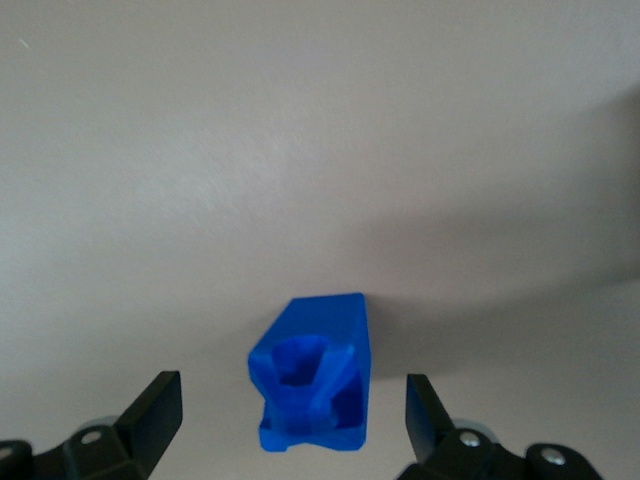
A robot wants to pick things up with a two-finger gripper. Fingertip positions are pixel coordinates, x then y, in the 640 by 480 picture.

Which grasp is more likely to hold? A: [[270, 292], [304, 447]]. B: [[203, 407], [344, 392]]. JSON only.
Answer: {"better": "A", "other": "finger_hits_object"}

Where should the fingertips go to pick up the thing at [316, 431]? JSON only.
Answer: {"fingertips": [[241, 374], [390, 363]]}

